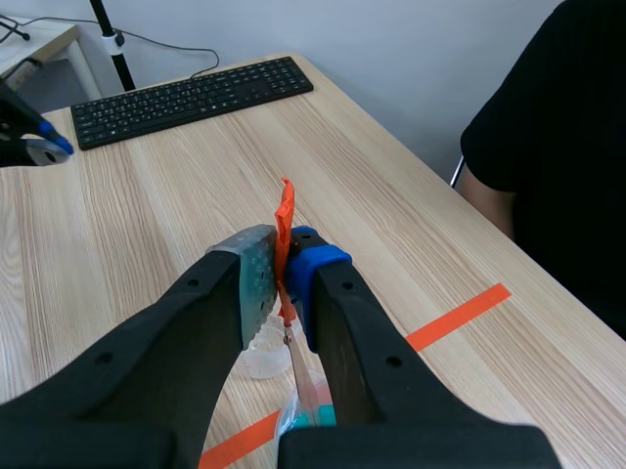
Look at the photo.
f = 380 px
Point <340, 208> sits 550 millimetres from the camera.
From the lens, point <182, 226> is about 523 millimetres away.
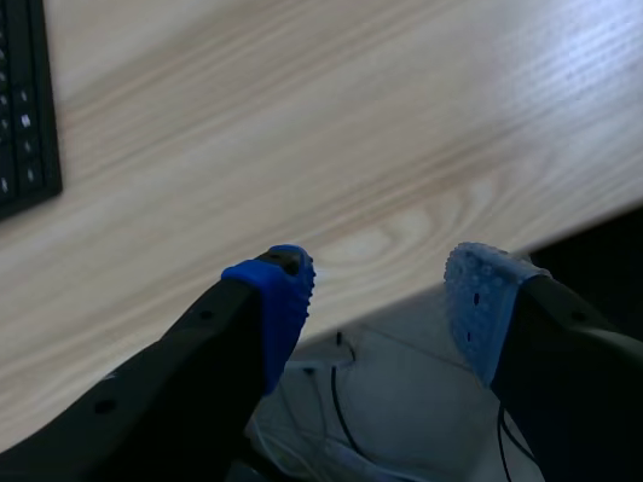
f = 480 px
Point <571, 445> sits 90 millimetres from the camera.
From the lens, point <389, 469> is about 895 millimetres away.
